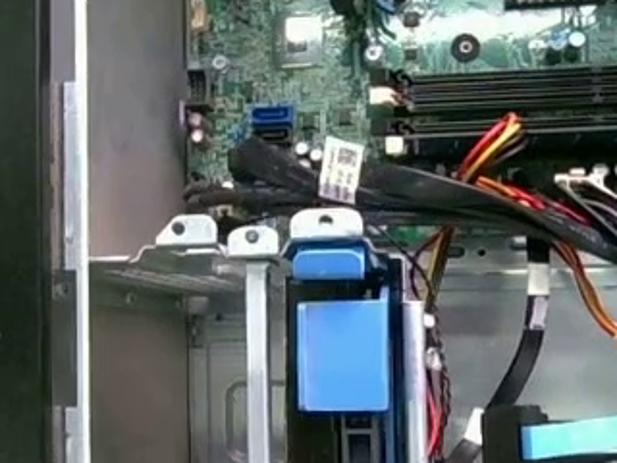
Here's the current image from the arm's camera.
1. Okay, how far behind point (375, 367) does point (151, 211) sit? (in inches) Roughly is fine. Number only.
4
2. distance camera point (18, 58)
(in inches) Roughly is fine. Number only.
7
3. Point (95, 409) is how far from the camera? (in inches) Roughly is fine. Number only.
9
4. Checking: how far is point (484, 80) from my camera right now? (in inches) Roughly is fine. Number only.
13
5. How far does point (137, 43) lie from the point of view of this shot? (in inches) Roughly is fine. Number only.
11
